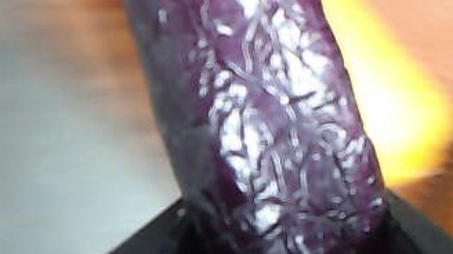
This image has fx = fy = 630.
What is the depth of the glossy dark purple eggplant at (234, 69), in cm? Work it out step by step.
Actual span: about 3.4 cm
Edge pixels: (151, 96), (335, 37)
Apparent span = sqrt((335 - 151)^2 + (96 - 37)^2) = 193 px
Distance = focal length * actual span / apparent span = 630 * 3.4 / 193 = 11.1 cm
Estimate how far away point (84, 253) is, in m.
0.326
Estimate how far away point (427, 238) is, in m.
0.106
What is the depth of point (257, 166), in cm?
10.4
